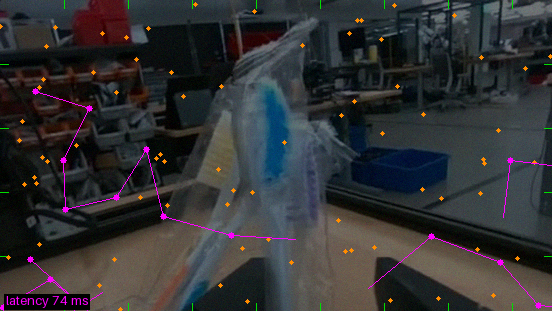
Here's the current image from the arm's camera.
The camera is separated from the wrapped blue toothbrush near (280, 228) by 11 centimeters.
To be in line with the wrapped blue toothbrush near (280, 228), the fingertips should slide 1 centimeter left.
